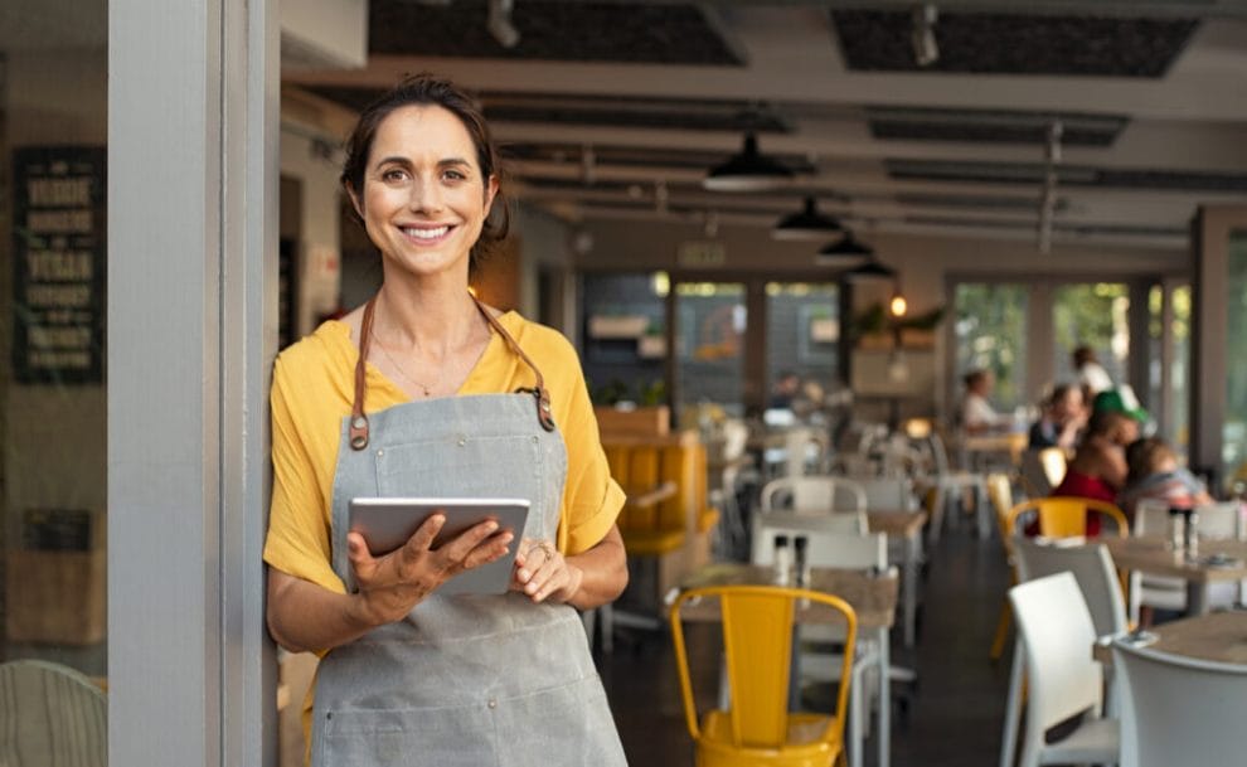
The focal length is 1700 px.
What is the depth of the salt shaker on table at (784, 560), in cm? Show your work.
Endpoints: (783, 535), (782, 586)
Actual size: about 17.3 cm
Size in the image = sqrt((783 - 782)^2 + (586 - 535)^2) = 51 px
Distance = focal length * actual size / size in the image = 1700 * 17.3 / 51 = 576.7 cm
